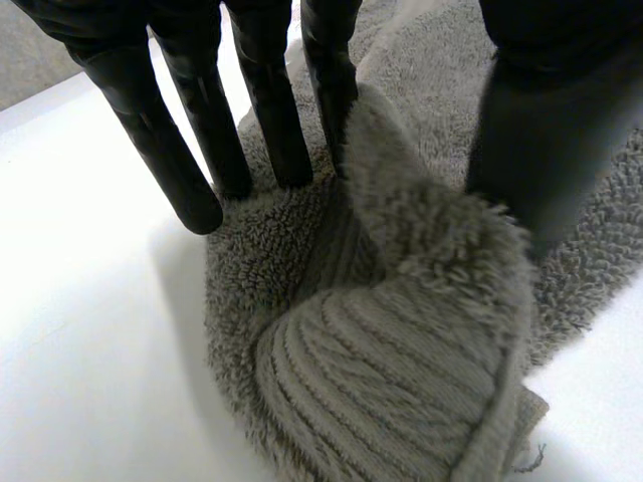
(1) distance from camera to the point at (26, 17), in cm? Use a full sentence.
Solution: The depth at the point at (26, 17) is 50.7 cm.
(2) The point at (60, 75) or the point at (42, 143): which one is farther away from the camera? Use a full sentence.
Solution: Between the point at (60, 75) and the point at (42, 143), the one lying at greater depth is the point at (60, 75).
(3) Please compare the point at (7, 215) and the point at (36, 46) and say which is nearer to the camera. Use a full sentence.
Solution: Measured from the camera, the closer of the point at (7, 215) and the point at (36, 46) is the point at (7, 215).
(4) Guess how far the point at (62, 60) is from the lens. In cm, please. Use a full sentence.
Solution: The camera is separated from the point at (62, 60) by 54.3 cm.
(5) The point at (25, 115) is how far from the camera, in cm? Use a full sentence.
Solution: The depth at the point at (25, 115) is 45.9 cm.
